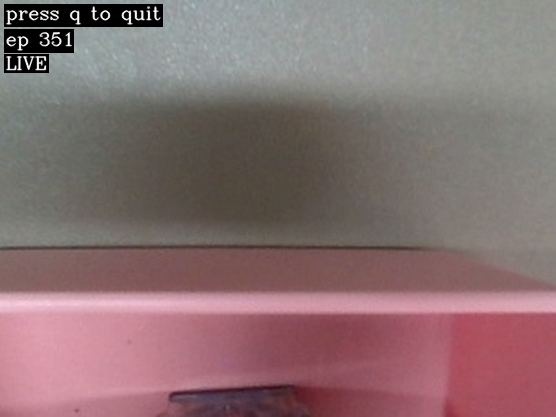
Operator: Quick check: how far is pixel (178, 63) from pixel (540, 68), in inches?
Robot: 3.5 inches
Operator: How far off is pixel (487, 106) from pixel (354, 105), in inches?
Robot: 1.3 inches
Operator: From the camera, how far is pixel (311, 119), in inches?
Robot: 6.9 inches
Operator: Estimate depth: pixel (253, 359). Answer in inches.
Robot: 7.1 inches
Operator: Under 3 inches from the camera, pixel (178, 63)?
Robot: no
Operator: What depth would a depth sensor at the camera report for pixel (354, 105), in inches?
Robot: 6.9 inches
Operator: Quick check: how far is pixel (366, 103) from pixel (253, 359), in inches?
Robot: 2.8 inches
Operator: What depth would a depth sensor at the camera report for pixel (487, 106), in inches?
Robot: 7.0 inches
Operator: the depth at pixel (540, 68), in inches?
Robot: 7.0 inches
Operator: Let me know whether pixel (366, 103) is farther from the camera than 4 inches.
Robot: yes
